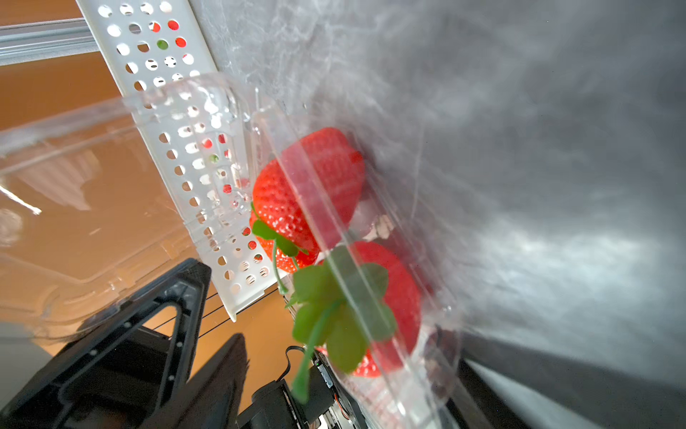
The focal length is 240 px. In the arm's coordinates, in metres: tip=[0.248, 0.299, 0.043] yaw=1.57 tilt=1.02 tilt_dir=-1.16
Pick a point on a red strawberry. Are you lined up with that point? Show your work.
Red strawberry: pixel (337, 161)
Spot straight below the gripper: (399, 299)
Offset right in the image ≈ -0.034 m
Offset up in the image ≈ 0.054 m
Image right, in the arm's axes = (cos(yaw), sin(yaw)) = (cos(1.57), sin(1.57)) = (0.001, 1.000)
Image up, in the arm's axes = (-sin(yaw), cos(yaw)) = (-1.000, 0.001)
Move = offset right × image right + offset up × image up = -0.034 × (0.001, 1.000) + 0.054 × (-1.000, 0.001) = (-0.054, -0.034) m
Goal = tip + move = (0.248, 0.299) + (-0.054, -0.034) = (0.194, 0.265) m
Length of the move = √((-0.054)² + (-0.034)²) = 0.064 m
Lined up (within 0.02 m)? 0.064 ≥ 0.02, so no
